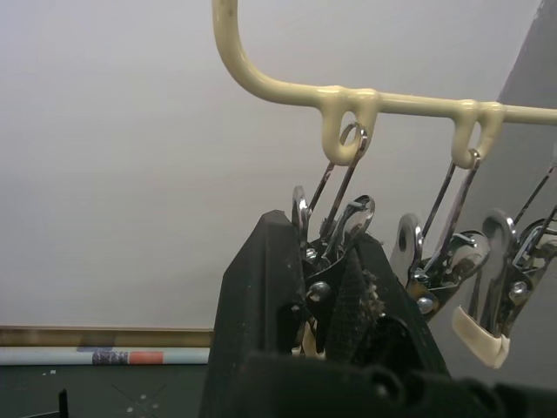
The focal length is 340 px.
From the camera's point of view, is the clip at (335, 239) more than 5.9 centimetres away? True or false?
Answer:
True.
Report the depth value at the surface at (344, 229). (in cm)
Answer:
Depth: 9.0 centimetres.
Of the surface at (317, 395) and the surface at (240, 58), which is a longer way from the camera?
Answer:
The surface at (240, 58) is more distant.
